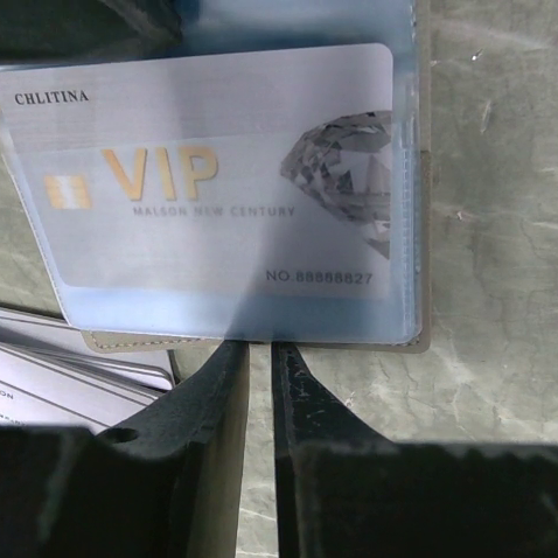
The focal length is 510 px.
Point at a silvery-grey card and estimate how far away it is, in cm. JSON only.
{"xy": [206, 166], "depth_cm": 10.8}
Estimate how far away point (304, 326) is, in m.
0.12
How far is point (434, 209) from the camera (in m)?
0.12
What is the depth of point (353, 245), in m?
0.11
